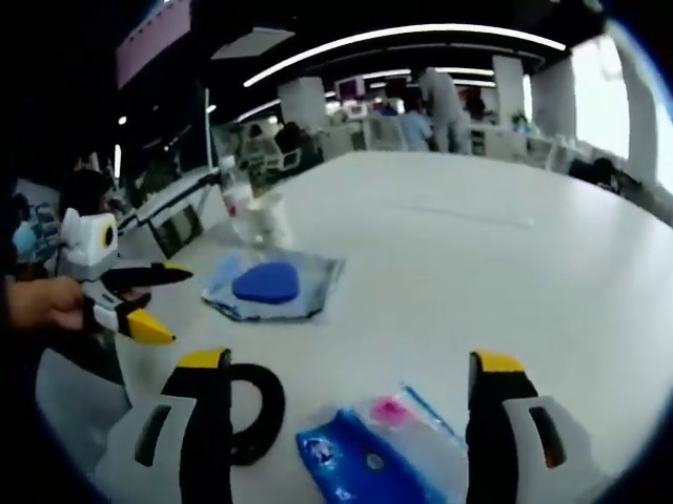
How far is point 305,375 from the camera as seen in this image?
0.611ft

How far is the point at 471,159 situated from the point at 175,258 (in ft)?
3.400

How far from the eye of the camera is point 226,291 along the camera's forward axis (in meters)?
0.294

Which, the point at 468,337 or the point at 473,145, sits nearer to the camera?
the point at 468,337

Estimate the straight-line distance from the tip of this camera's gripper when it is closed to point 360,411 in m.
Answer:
0.077

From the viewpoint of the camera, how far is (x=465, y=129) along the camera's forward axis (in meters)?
2.086

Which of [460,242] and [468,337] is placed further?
[460,242]

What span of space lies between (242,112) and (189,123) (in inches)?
222.80

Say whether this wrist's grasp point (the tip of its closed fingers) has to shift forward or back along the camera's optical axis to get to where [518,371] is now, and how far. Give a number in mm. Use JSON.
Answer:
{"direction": "back", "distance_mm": 60}

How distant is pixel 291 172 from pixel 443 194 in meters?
3.128

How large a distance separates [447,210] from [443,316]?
0.258m

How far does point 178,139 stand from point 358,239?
817mm

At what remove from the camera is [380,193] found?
0.511 m

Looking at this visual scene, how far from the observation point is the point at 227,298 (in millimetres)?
281

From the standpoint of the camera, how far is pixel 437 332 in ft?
0.659

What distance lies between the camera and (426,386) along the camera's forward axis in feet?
0.519

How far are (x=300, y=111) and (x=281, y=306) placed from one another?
19.341ft

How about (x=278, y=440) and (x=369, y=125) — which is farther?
(x=369, y=125)

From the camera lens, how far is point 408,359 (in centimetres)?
18.4

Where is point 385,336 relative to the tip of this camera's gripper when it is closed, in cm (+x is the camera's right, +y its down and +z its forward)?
(2.7, 2.5, 8.2)

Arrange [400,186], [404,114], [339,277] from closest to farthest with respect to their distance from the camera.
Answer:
[339,277]
[400,186]
[404,114]

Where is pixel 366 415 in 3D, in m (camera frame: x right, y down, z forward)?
(0.016, 0.130, 0.147)

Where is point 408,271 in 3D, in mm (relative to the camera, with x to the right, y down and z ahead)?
(80, 20, 282)

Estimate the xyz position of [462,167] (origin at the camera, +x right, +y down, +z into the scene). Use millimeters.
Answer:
(385, -296, 633)

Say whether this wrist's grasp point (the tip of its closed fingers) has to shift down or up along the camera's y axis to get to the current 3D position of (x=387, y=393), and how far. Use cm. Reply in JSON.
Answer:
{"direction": "down", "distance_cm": 6.1}

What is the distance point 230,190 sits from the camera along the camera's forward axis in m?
0.354

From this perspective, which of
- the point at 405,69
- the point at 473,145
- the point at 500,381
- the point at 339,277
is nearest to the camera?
the point at 500,381
